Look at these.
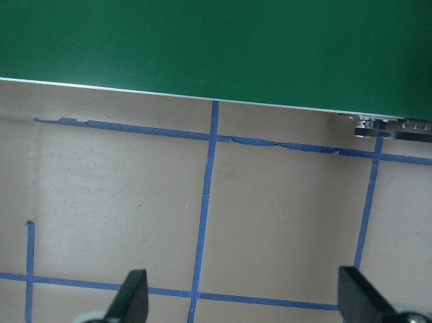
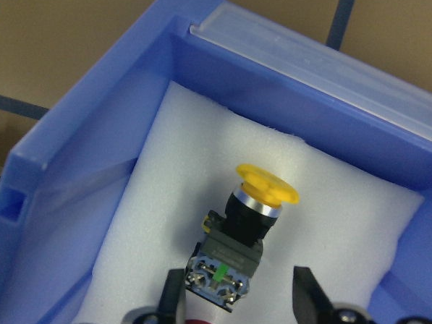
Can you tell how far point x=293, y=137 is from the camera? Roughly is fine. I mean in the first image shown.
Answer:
~17 inches
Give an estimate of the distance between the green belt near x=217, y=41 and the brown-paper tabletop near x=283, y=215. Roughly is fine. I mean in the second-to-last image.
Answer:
~10 inches
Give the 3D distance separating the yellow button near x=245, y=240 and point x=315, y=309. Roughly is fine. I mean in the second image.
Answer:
~3 inches
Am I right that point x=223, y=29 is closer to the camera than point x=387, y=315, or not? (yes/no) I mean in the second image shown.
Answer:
yes
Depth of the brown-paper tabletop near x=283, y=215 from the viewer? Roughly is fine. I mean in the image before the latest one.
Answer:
~18 inches
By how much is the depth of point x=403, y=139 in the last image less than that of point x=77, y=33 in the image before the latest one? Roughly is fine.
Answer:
7 inches
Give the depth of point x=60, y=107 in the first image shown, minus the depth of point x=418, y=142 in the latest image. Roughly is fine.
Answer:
10 inches
